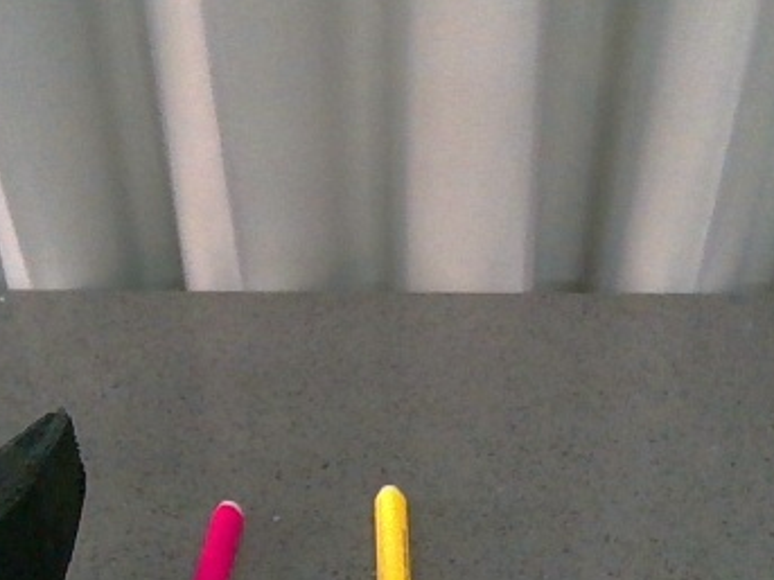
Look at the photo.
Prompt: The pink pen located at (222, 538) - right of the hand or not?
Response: Nope.

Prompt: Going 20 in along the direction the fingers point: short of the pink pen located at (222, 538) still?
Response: Nope.

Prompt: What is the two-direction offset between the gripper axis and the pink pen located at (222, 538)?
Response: Left by 7.7 cm and down by 27.7 cm.

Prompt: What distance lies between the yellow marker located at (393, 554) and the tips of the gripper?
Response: About 34.9 cm.

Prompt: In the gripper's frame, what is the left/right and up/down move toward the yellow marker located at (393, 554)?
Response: Right by 0.6 cm and down by 27.1 cm.

